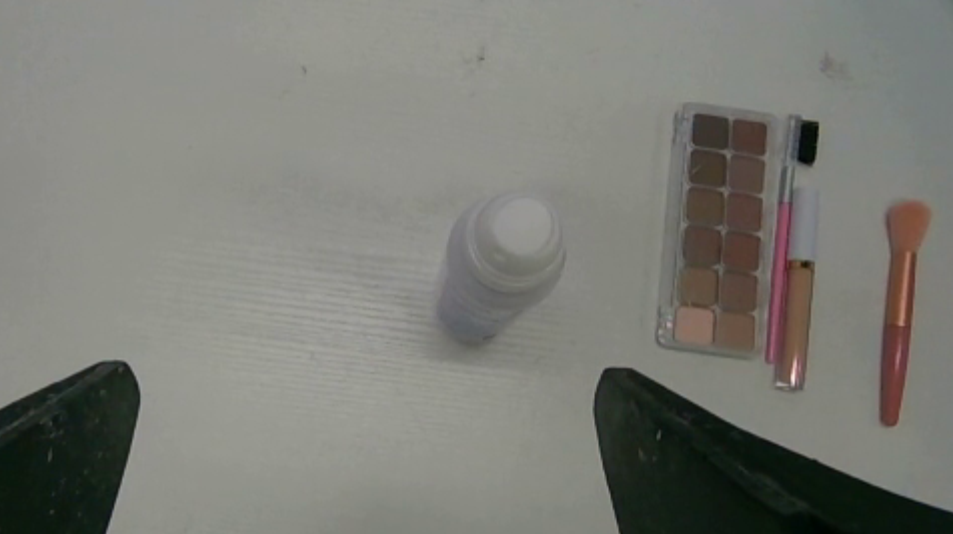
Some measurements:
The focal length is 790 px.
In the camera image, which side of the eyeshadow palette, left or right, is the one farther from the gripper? right
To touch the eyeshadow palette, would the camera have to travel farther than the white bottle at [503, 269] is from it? yes
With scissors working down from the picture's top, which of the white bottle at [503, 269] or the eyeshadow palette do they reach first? the eyeshadow palette
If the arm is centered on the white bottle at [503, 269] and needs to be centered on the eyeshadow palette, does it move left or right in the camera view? right
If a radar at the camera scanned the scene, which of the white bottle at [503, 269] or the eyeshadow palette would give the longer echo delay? the eyeshadow palette
